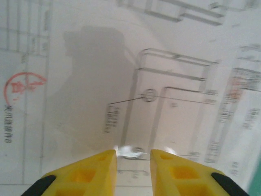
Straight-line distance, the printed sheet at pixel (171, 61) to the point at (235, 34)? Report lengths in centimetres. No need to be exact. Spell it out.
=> Five centimetres
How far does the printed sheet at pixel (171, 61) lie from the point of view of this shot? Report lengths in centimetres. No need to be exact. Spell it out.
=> Ten centimetres
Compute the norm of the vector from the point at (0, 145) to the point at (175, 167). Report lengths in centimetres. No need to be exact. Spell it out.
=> Ten centimetres
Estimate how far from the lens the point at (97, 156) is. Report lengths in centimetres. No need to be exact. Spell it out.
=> Eight centimetres
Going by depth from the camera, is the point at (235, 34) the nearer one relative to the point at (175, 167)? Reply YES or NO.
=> NO
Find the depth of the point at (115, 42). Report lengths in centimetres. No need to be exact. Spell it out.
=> Nine centimetres
